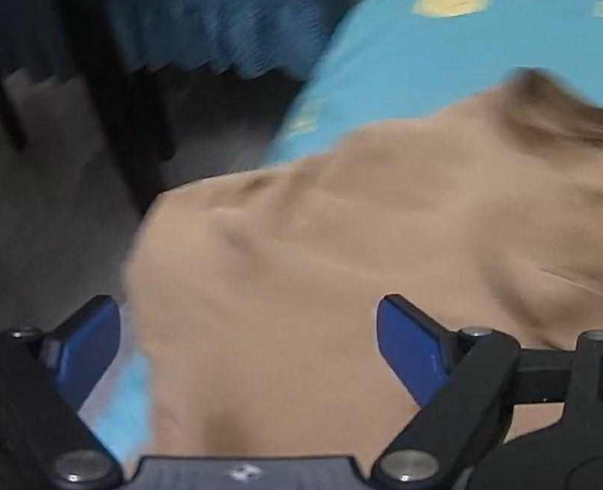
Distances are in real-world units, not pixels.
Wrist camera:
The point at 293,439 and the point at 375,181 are fifteen centimetres apart.
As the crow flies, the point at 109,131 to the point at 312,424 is sixty-one centimetres.
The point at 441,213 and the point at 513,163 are six centimetres apart.
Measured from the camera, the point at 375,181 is thirty-one centimetres away.
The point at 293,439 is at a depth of twenty-two centimetres.
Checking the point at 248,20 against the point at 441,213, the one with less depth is the point at 441,213.
